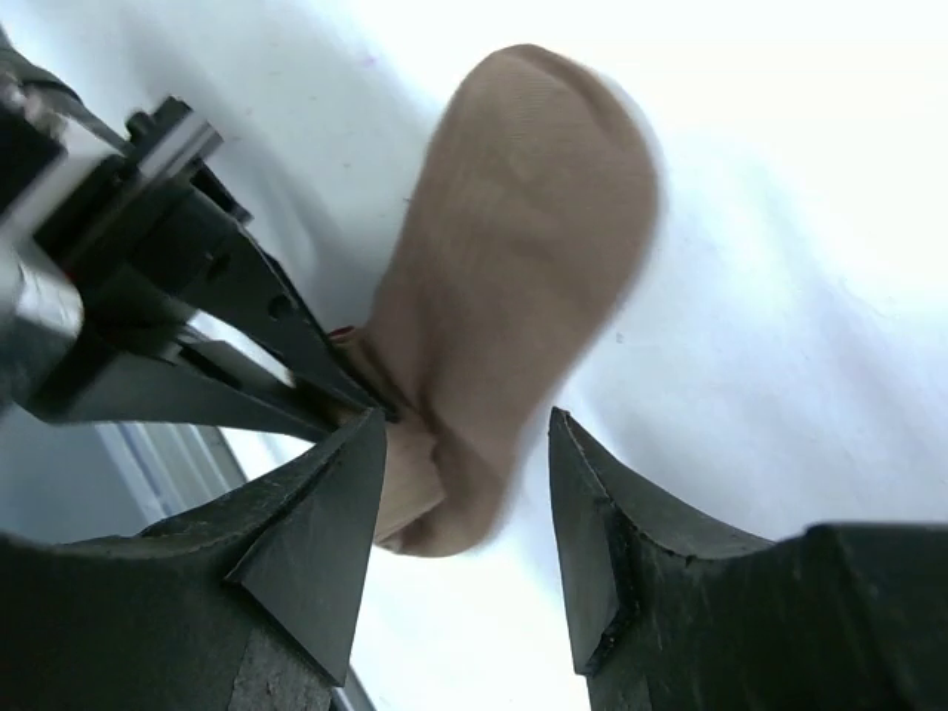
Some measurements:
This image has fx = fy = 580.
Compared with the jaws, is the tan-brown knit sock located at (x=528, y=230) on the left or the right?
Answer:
right
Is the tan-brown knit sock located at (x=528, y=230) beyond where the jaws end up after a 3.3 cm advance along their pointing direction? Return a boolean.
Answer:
true
